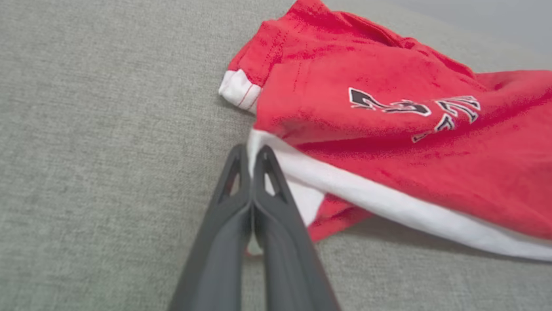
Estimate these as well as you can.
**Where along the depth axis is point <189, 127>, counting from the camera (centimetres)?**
15.3 cm

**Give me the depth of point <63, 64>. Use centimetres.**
15.3 cm

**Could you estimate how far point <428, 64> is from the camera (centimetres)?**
20.7 cm

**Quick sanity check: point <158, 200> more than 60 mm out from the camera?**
yes

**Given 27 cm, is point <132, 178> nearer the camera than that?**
yes

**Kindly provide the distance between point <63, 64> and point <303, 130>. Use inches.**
5.0 in

